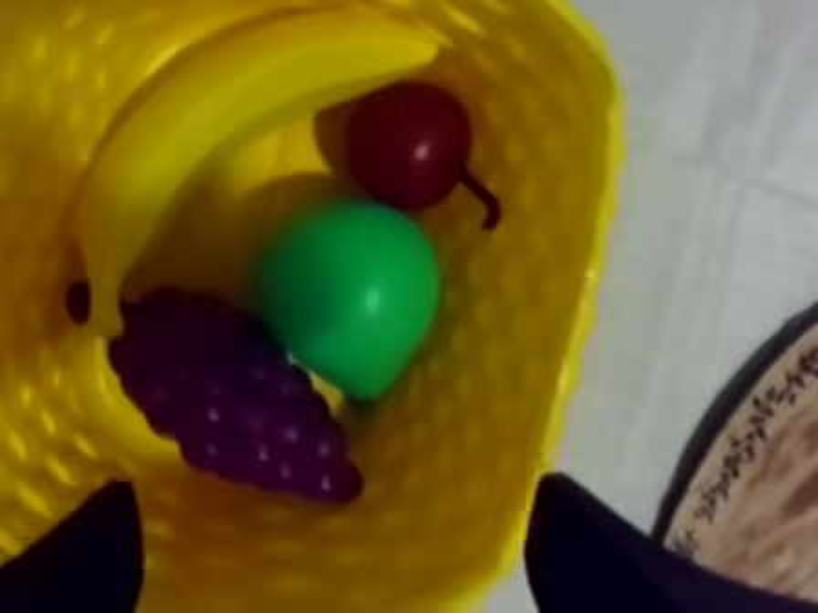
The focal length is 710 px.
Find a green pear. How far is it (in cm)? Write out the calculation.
Pixel: (347, 292)
Opposite edges: (274, 236), (425, 338)
Size in pixels = √((425 − 274)² + (338 − 236)²) = 182 px
Real size ≈ 6.6 cm
Depth = focal length × real size ÷ size in pixels = 710 × 6.6 ÷ 182 = 25.7 cm
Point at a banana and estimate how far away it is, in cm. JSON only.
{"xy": [203, 117], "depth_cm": 23.9}
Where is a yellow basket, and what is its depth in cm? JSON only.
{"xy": [0, 201], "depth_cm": 19.3}
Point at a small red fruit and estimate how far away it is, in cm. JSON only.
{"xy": [406, 141], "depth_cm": 24.6}
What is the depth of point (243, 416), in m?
0.235
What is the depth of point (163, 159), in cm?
24.0
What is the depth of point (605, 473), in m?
0.314
